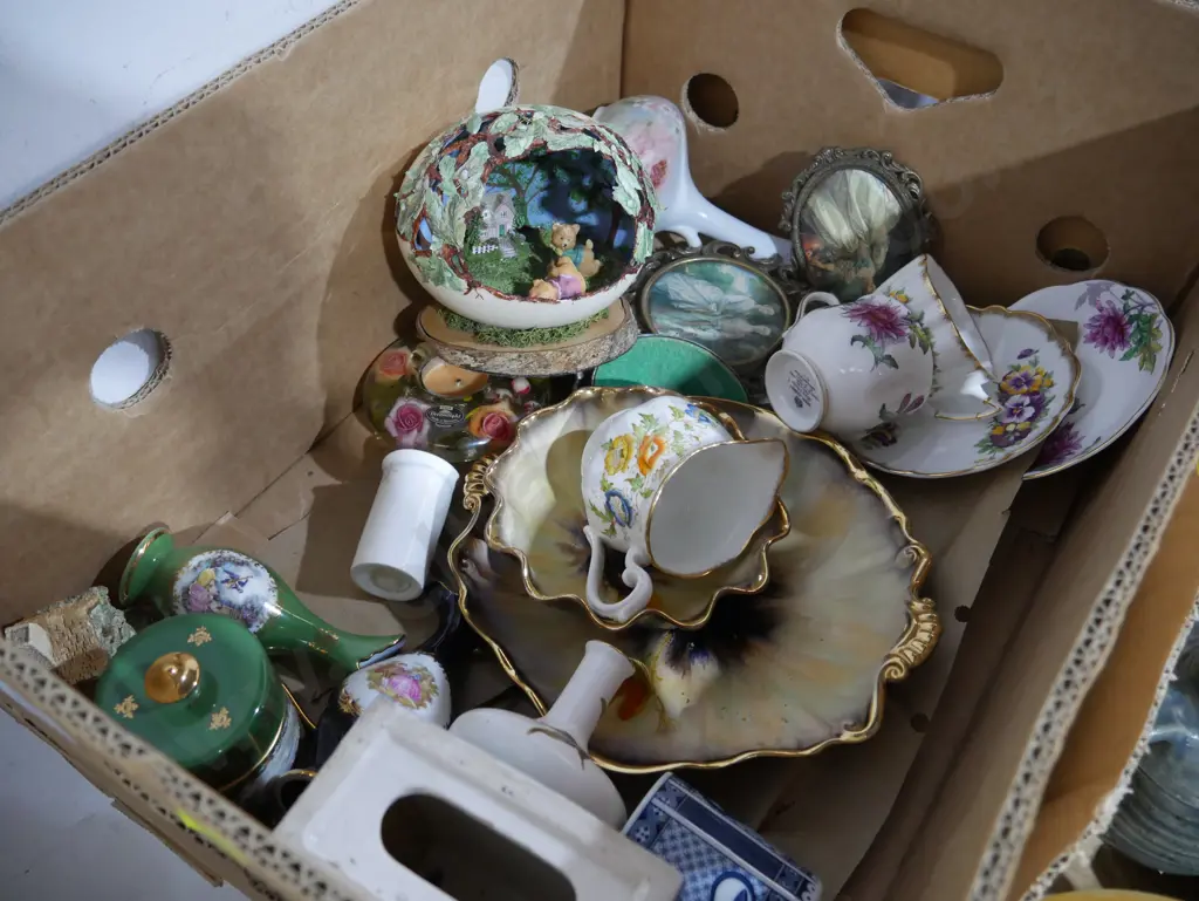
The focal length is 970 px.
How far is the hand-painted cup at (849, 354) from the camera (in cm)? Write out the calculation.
Endpoints: (766, 364), (934, 363)
Real size: about 9.4 cm
Size in pixels = sqrt((934 - 766)^2 + (364 - 363)^2) = 168 px
Distance from the camera = focal length * real size / size in pixels = 970 * 9.4 / 168 = 54.3 cm
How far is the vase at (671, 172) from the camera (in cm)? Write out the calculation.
Endpoints: (622, 98), (755, 260)
Real size: about 14.1 cm
Size in pixels = sqrt((755 - 622)^2 + (260 - 98)^2) = 210 px
Distance from the camera = focal length * real size / size in pixels = 970 * 14.1 / 210 = 65.1 cm
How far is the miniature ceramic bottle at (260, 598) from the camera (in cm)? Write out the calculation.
Endpoints: (127, 560), (404, 645)
Real size: about 14.4 cm
Size in pixels = sqrt((404 - 127)^2 + (645 - 560)^2) = 290 px
Distance from the camera = focal length * real size / size in pixels = 970 * 14.4 / 290 = 48.2 cm
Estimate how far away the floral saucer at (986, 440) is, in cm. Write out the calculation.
Endpoints: (1045, 318), (907, 477)
Real size: about 12.5 cm
Size in pixels = sqrt((1045 - 907)^2 + (477 - 318)^2) = 211 px
Distance from the camera = focal length * real size / size in pixels = 970 * 12.5 / 211 = 57.5 cm
